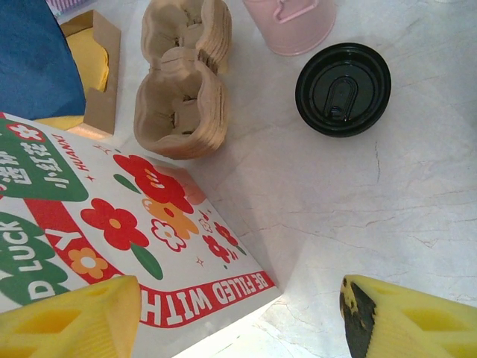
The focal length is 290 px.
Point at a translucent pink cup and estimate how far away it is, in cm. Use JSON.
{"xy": [292, 26], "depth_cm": 31.6}
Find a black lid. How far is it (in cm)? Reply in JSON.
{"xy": [343, 85], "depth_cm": 30.3}
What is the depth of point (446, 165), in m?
0.275
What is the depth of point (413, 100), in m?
0.298
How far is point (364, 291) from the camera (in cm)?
7.6
